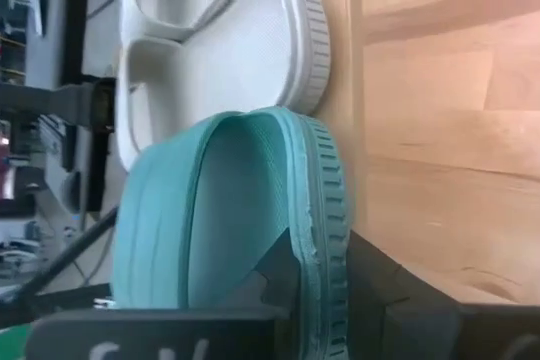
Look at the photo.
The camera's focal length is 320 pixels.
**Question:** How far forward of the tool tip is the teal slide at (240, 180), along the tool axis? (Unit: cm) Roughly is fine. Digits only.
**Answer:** 4

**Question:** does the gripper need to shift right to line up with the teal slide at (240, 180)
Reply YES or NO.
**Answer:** NO

